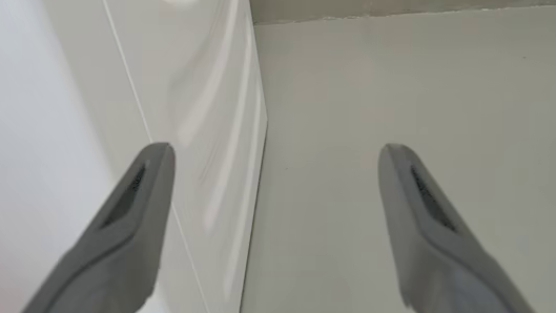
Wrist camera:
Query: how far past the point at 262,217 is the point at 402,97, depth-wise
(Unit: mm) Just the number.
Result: 137
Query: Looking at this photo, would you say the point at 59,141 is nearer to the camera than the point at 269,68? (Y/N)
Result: Y
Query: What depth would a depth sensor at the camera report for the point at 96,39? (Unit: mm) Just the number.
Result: 239
